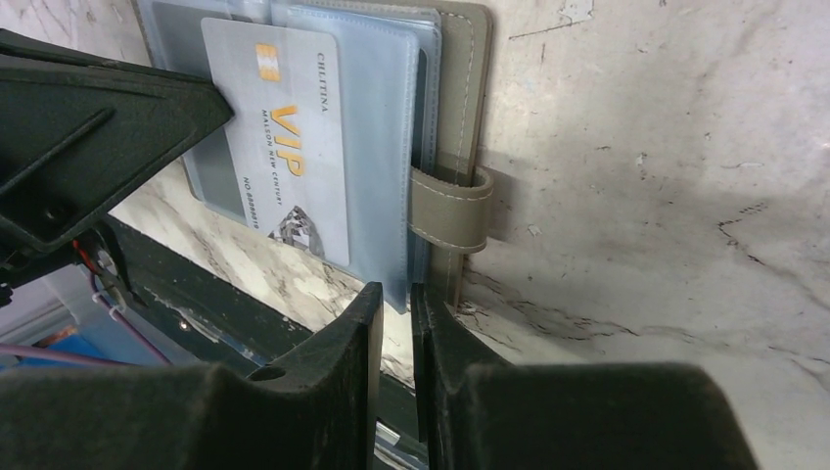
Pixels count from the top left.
Input: In 3D, how far are the fingertips from the pale VIP credit card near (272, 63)?
A: 4.9 centimeters
B: 8.6 centimeters
Output: B
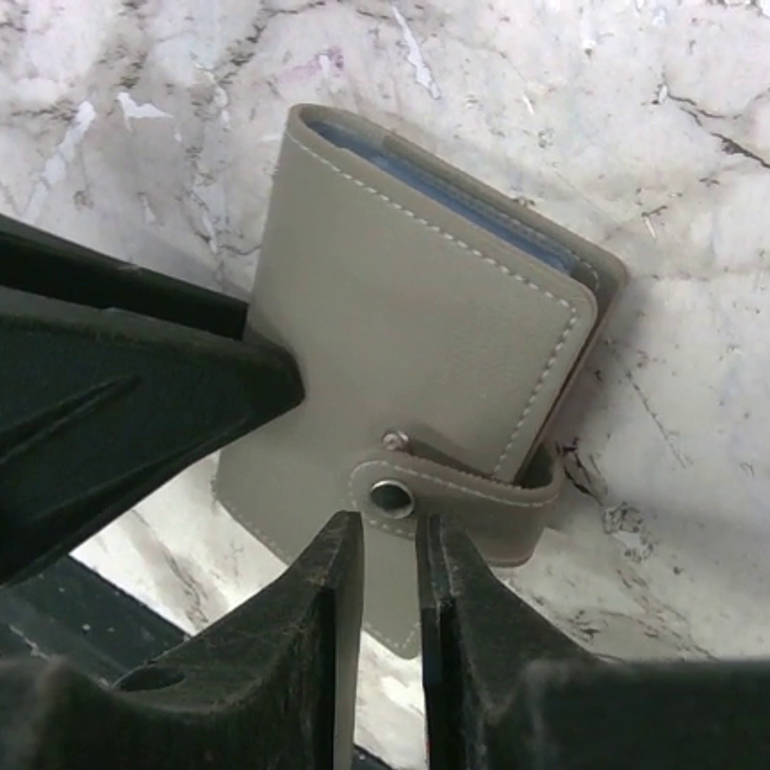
Input: In 3D, how far are the fingertips from the card holder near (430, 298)?
A: 8.1 centimeters
B: 4.4 centimeters
Output: B
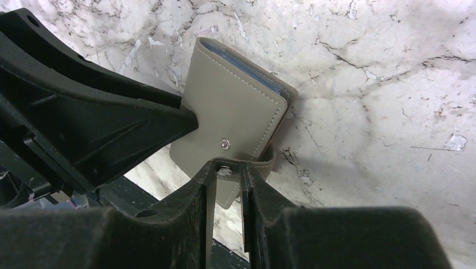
Input: In 3D, how far are the fingertips from the card holder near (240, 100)?
A: 4.1 centimeters
B: 1.8 centimeters
C: 2.7 centimeters
D: 6.0 centimeters
Output: A
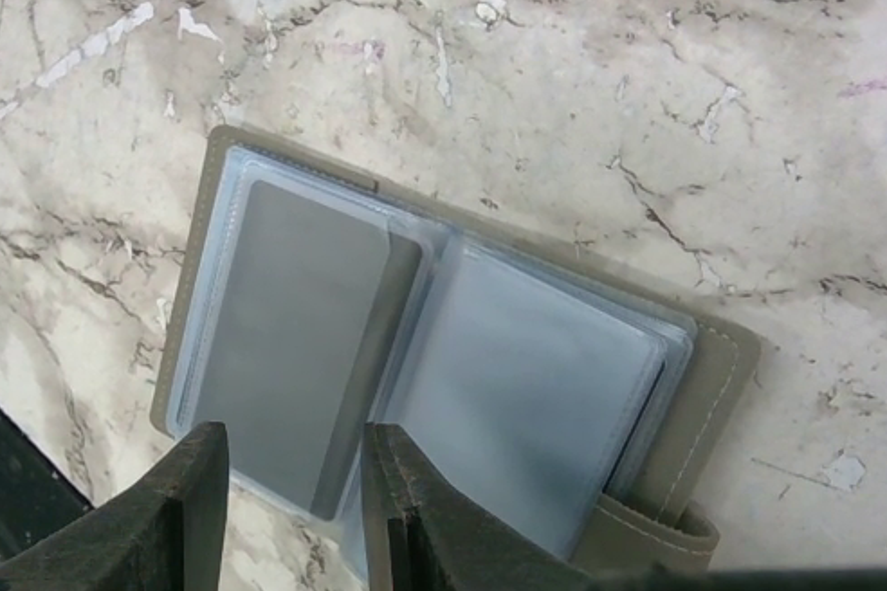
Input: In 3D, how far are the fingertips from the card holder near (372, 309)?
A: 0.8 centimeters
B: 3.2 centimeters
C: 6.3 centimeters
D: 1.6 centimeters
Output: C
